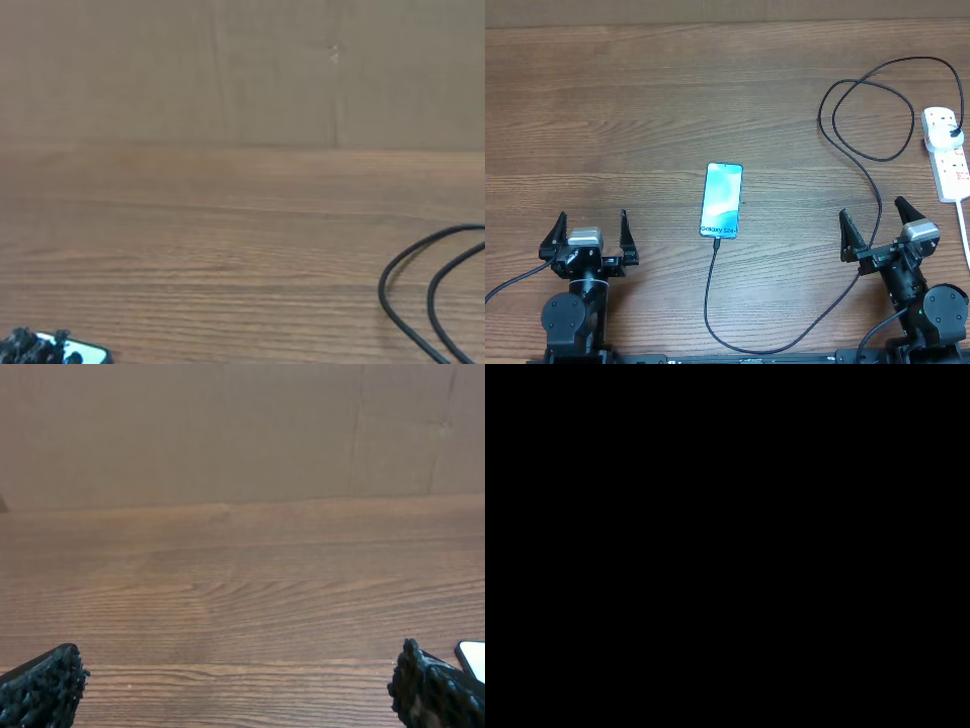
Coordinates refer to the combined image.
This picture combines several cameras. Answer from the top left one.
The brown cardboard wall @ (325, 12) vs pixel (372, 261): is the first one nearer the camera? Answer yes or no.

No.

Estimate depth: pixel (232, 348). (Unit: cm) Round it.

Roughly 37 cm from the viewpoint.

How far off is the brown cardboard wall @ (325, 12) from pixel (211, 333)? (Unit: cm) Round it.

Around 38 cm.

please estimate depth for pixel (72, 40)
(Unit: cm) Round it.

It's 73 cm away.

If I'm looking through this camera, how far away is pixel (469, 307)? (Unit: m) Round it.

Somewhere near 0.36 m.

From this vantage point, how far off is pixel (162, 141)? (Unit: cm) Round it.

Roughly 75 cm from the viewpoint.

